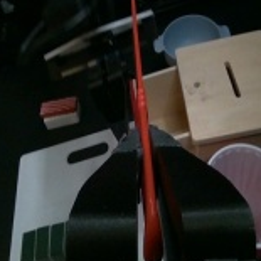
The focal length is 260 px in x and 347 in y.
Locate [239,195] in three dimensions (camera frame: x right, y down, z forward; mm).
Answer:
(32, 14, 78)

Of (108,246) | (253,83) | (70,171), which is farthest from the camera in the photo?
(70,171)

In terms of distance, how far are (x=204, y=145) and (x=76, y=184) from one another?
0.761ft

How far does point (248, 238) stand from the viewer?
2.85 inches

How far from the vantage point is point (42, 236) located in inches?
15.99

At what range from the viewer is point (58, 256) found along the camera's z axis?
0.40 meters

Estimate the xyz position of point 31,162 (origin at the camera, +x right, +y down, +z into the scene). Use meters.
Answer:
(-0.191, 0.046, 0.509)

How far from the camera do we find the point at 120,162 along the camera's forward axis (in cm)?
10.2

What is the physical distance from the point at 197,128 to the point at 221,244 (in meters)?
0.30

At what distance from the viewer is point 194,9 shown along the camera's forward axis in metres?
0.67

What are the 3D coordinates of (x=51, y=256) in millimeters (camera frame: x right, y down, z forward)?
(-117, 139, 395)

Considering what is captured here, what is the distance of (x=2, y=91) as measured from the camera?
620 mm

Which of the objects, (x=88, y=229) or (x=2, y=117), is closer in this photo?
(x=88, y=229)

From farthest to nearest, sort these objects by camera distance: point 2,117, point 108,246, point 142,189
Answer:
point 2,117, point 142,189, point 108,246

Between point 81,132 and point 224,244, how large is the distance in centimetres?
47.3

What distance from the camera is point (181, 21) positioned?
0.61 metres

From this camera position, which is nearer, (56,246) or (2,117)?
(56,246)

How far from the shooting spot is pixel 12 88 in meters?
0.62

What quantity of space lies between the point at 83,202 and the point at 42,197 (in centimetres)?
42.1

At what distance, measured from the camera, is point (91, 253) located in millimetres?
72

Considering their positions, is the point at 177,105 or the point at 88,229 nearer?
the point at 88,229

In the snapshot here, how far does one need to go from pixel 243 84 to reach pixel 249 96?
0.063 feet

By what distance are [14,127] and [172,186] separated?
21.36 inches
